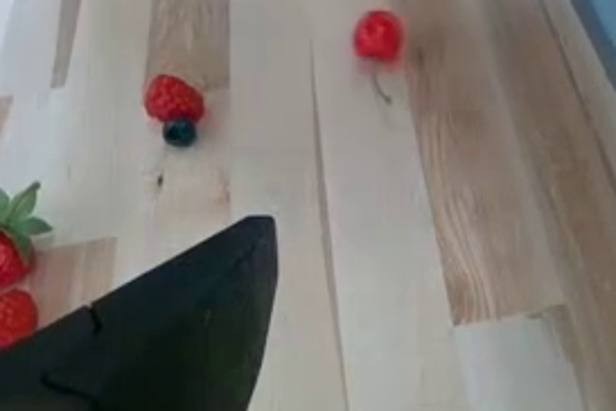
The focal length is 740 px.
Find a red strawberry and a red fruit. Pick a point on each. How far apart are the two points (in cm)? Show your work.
Red strawberry: at (1, 324), depth ≈ 28.5 cm
Red fruit: at (172, 98), depth ≈ 34.7 cm
Offset in the image plane ≈ 10.1 cm
Depth offset = 34.7 - 28.5 = 6.2 cm
Distance = √(offset in the image plane² + depth offset²) = √(10.1² + 6.2²) = 11.9 cm
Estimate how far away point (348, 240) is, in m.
0.302
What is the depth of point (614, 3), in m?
0.178
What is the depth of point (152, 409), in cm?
6.9
